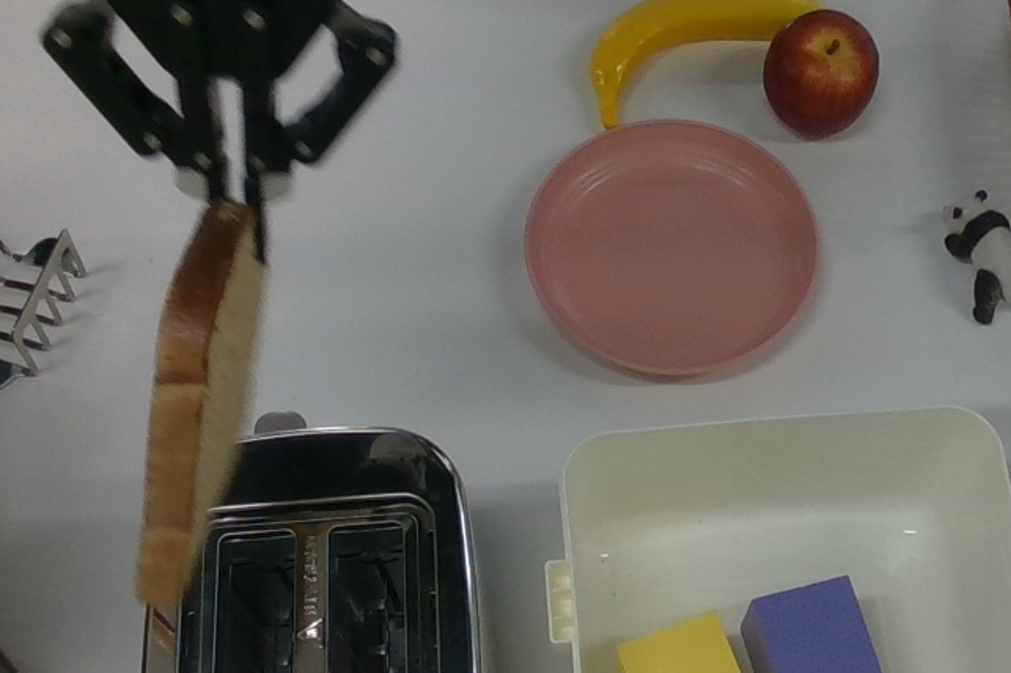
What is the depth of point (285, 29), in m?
0.523
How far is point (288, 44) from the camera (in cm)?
52.7
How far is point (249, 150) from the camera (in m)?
0.546
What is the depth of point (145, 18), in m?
0.514
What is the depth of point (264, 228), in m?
0.571
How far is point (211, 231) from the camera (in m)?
0.564
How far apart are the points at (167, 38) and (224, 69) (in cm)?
2.4
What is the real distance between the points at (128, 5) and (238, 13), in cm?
3.9
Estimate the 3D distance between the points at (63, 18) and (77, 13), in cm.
0.6
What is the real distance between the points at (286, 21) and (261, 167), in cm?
6.0
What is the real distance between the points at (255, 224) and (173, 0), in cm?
9.3
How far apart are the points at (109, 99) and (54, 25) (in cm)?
3.2
